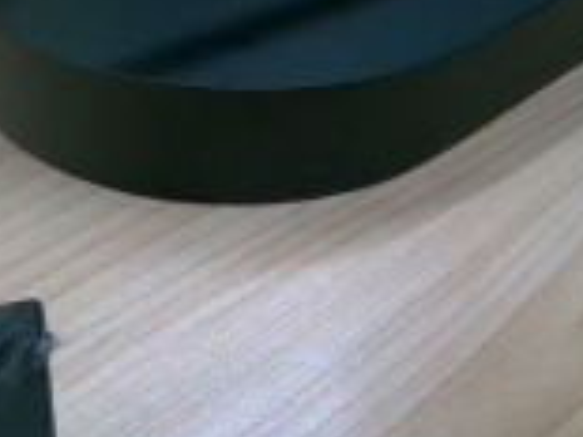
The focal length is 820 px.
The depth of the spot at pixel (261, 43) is 9 in.
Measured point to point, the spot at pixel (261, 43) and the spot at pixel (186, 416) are 5 in apart.
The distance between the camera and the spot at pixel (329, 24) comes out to 9 in.
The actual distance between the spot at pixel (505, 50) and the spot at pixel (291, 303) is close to 3 in.
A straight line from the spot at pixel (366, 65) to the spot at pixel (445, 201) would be 2 in long.
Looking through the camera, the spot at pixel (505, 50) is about 8 in away.
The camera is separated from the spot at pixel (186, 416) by 6 in.
